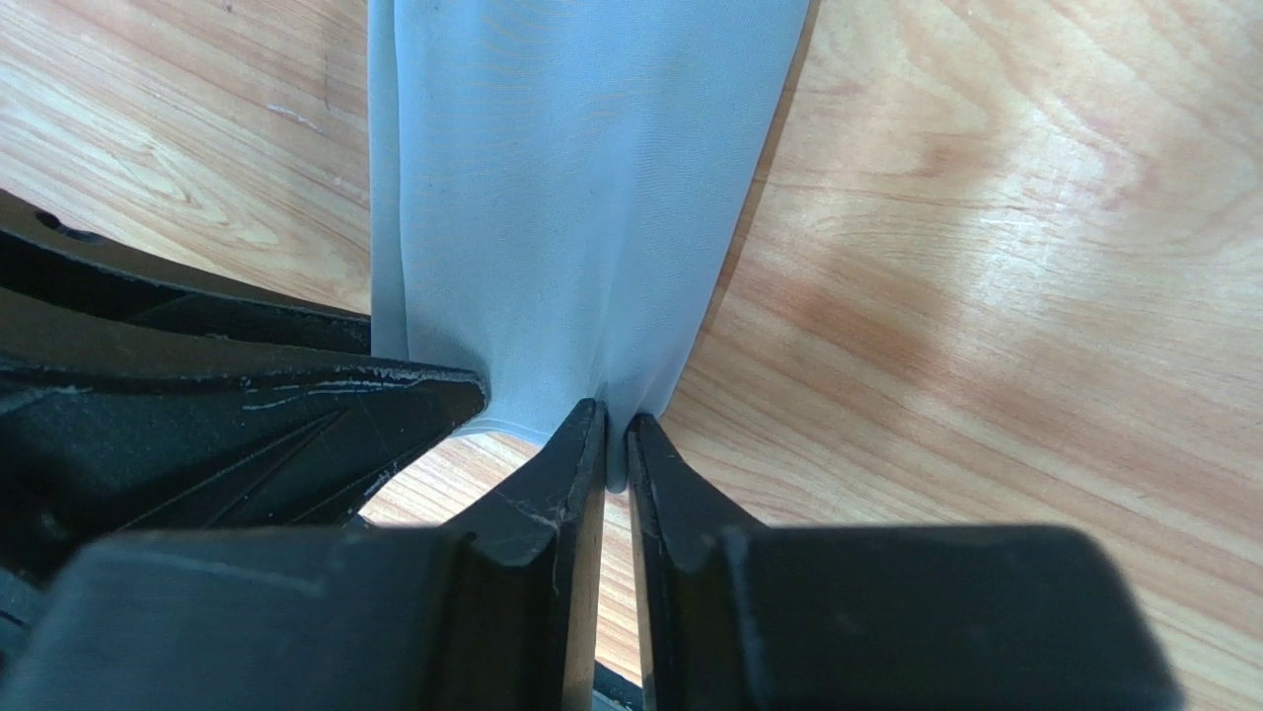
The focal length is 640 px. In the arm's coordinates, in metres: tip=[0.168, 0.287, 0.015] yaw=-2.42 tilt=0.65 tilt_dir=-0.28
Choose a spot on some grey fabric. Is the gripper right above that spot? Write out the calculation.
Grey fabric: at (578, 207)
Going straight down, the gripper lands at: (628, 418)
Gap right in the image ≈ -0.010 m
Gap up in the image ≈ 0.050 m
Image right, in the arm's axes = (cos(yaw), sin(yaw)) = (cos(-2.42), sin(-2.42)) = (-0.751, -0.661)
Image up, in the arm's axes = (-sin(yaw), cos(yaw)) = (0.661, -0.751)
Move = gap right * image right + gap up * image up = -0.010 * (-0.751, -0.661) + 0.050 * (0.661, -0.751) = (0.041, -0.031) m
New position = tip + move = (0.168, 0.287) + (0.041, -0.031) = (0.209, 0.256) m
Length of the move = sqrt(0.041^2 + (-0.031)^2) = 0.051 m
Lined up (within 0.02 m)? 0.051 >= 0.02, so no
